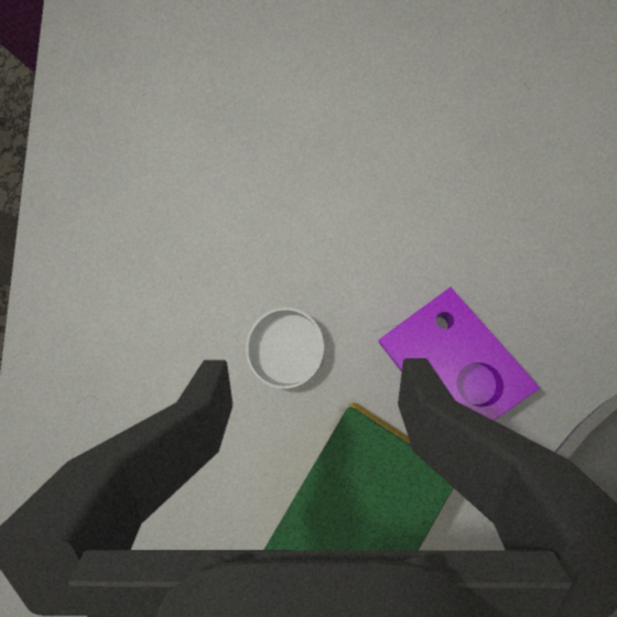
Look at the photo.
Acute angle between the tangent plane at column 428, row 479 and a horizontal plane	0°
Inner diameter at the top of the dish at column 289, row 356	2 inches
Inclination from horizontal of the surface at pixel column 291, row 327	0°
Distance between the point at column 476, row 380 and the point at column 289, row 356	5 inches
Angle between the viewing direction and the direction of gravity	16°
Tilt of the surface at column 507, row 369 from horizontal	0°
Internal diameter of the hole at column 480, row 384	1 inch
